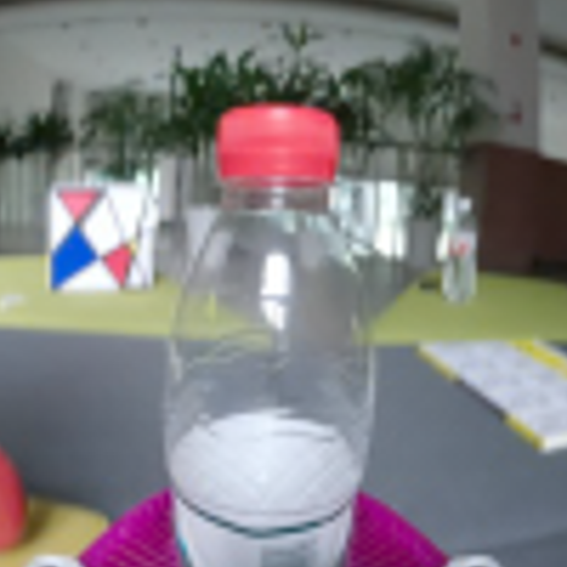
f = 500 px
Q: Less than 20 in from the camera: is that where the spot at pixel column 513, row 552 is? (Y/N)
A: Y
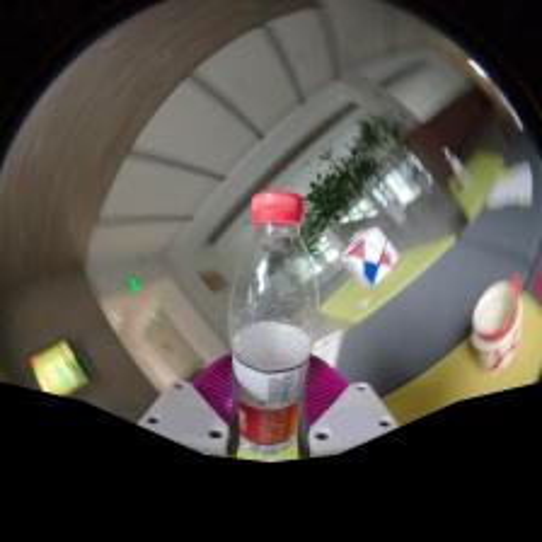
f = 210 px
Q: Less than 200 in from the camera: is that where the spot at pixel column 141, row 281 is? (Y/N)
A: Y
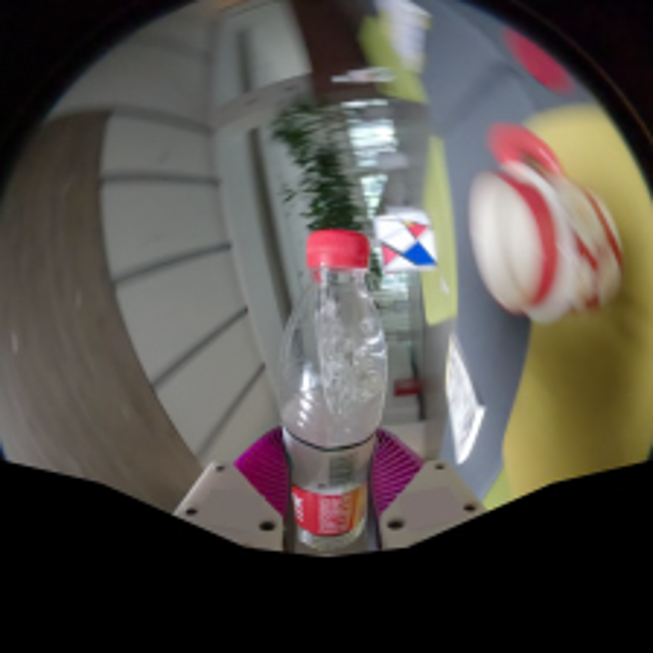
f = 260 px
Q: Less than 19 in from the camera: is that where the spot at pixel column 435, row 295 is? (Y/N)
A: N
